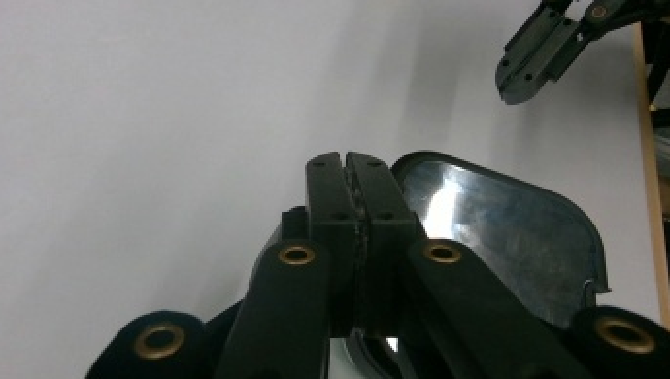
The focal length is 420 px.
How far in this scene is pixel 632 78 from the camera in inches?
12.89

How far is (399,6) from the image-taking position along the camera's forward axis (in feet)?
1.023

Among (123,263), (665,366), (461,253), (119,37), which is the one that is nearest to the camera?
(665,366)

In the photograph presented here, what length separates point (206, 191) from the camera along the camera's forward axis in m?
0.211

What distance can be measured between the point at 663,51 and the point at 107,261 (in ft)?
1.477

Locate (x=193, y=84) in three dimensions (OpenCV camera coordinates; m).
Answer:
(-0.082, -0.061, 0.240)

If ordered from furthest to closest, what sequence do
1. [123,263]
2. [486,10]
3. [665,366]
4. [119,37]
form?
1. [486,10]
2. [119,37]
3. [123,263]
4. [665,366]

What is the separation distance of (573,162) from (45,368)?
30.3 cm

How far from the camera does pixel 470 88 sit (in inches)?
11.29

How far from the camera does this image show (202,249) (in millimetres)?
196

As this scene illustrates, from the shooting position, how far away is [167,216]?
0.200m

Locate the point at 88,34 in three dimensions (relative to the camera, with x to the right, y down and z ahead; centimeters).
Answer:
(-14.6, -9.2, 24.1)

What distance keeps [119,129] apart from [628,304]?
11.32 inches

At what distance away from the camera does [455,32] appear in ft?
1.021

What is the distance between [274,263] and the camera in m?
0.075

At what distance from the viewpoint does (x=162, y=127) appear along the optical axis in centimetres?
22.2

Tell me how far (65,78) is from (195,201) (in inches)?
4.13

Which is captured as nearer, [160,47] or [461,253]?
[461,253]

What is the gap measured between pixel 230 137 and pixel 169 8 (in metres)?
0.105

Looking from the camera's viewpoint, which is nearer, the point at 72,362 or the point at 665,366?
the point at 665,366

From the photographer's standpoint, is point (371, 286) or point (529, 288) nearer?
point (371, 286)

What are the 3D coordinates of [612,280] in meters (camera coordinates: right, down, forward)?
(0.152, 0.050, 0.238)

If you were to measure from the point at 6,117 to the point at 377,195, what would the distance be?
0.697 feet
